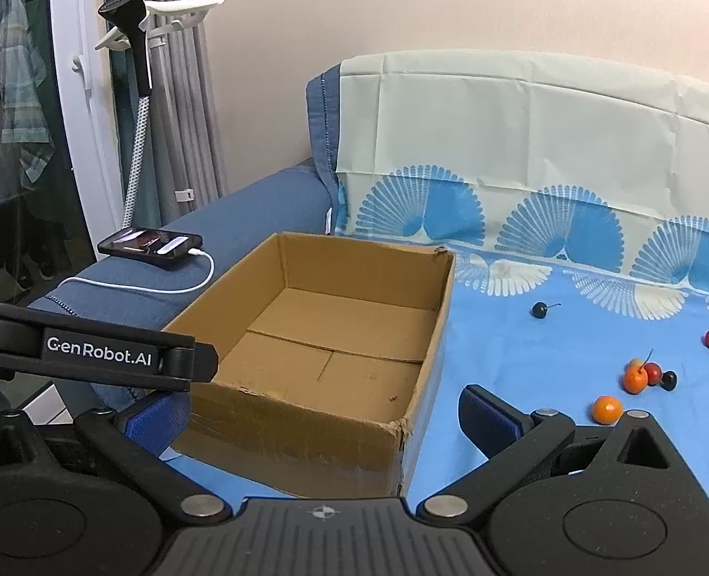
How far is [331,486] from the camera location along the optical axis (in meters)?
0.354

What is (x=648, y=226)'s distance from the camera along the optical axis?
2.168 ft

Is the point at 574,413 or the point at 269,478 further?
the point at 574,413

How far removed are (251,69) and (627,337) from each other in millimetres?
1108

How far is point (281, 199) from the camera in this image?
2.488 feet

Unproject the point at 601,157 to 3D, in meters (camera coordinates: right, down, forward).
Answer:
(0.477, -0.247, 0.664)

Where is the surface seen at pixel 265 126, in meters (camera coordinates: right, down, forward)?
(-0.250, -0.460, 1.102)

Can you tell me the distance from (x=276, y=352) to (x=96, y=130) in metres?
0.961

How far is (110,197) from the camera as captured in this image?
108.8cm

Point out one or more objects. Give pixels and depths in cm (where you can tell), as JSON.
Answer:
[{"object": "open cardboard box", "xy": [434, 316]}, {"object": "white stand", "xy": [183, 8], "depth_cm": 67.3}, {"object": "dark cherry", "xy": [540, 311], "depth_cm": 62.4}]

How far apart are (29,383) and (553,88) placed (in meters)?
1.560

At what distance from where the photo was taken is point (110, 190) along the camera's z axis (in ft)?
3.535

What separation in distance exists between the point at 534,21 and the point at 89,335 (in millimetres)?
979

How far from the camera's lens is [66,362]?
0.110 meters

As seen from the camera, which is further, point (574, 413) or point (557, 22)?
point (557, 22)

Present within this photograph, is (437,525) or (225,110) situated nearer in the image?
(437,525)

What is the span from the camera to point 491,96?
71.0cm

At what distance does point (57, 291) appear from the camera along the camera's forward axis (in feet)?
1.390
